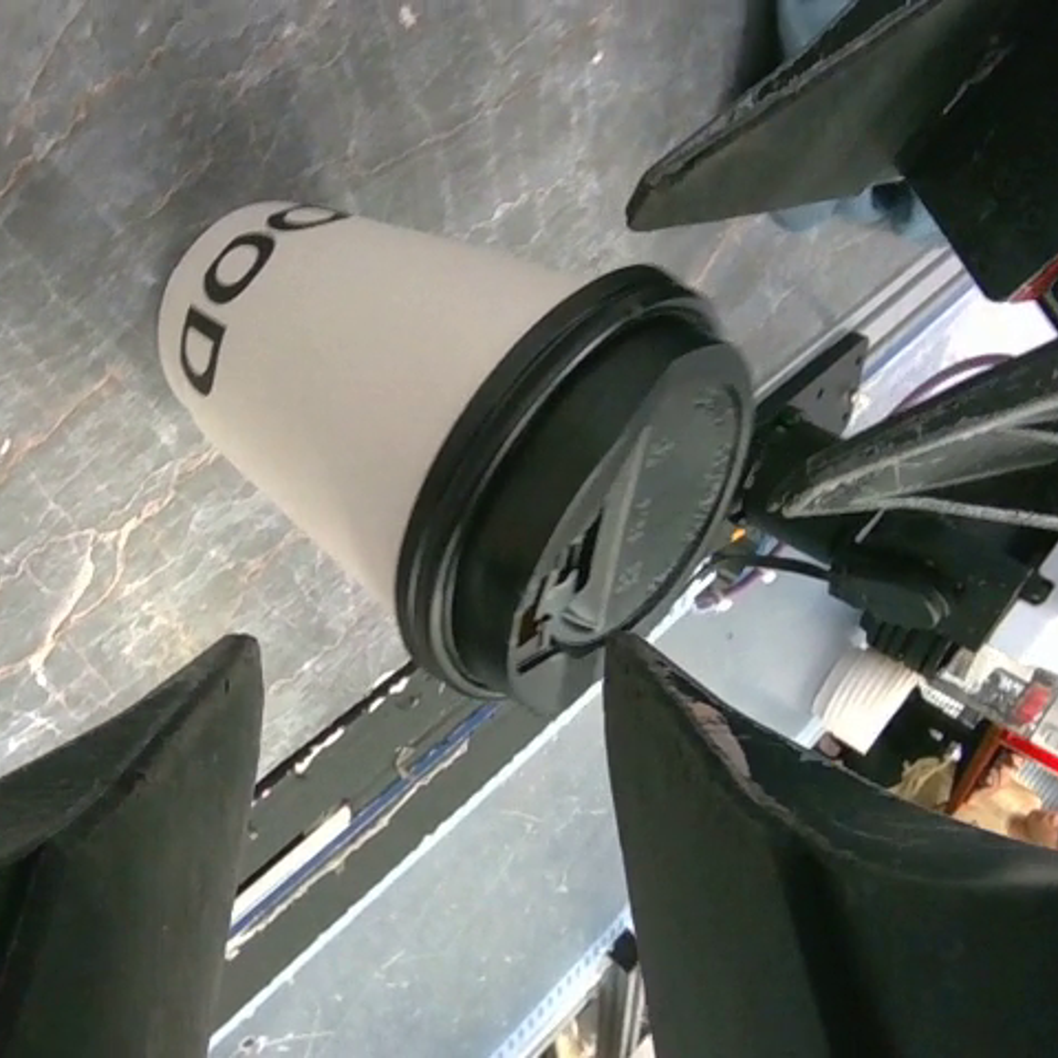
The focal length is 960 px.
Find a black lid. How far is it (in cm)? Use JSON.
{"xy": [571, 505], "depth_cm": 14.8}
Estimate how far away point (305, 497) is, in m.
0.180
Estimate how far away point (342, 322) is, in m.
0.178
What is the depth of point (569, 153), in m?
0.301
